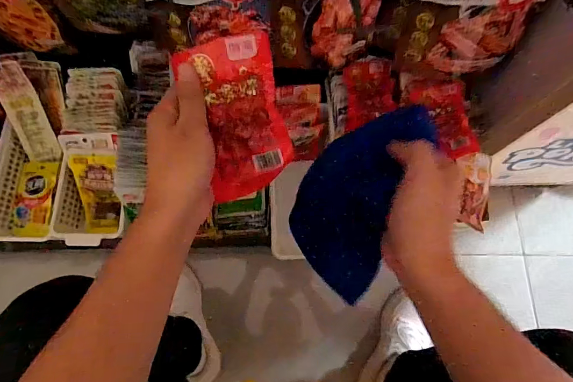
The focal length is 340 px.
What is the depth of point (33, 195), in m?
0.623
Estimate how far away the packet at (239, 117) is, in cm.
29.6
